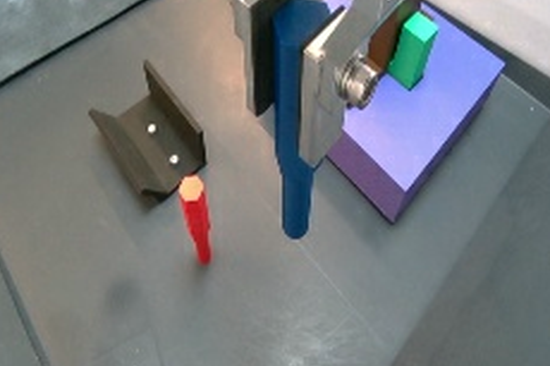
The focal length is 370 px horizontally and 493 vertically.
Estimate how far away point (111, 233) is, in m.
0.424
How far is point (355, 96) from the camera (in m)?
0.114
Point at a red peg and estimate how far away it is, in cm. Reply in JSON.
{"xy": [194, 202], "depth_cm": 32.9}
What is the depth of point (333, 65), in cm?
11.4
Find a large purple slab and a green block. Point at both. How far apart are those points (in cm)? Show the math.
Large purple slab: at (388, 149), depth: about 42.0 cm
Green block: at (417, 39), depth: about 42.4 cm
Gap in the image plane: about 10.1 cm
Depth gap = 42.4 - 42.0 = 0.4 cm
Total distance = sqrt(gap in the image plane^2 + depth gap^2) = sqrt(10.1^2 + 0.4^2) = 10.1 cm
